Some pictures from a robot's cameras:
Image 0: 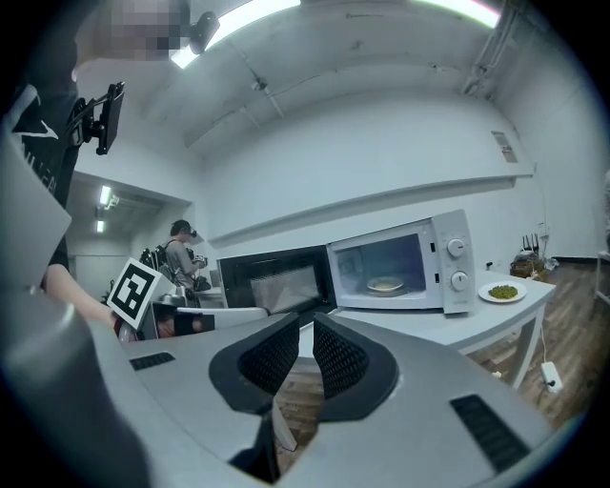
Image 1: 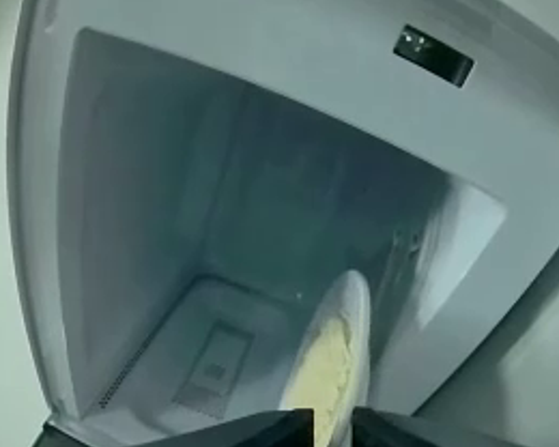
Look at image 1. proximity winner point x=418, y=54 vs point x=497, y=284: Point x=418, y=54.
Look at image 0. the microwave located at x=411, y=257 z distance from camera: 2 ft.
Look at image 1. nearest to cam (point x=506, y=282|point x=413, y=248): Point x=506, y=282.
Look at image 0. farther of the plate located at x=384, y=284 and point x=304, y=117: Point x=304, y=117.
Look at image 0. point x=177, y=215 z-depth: 7 ft.
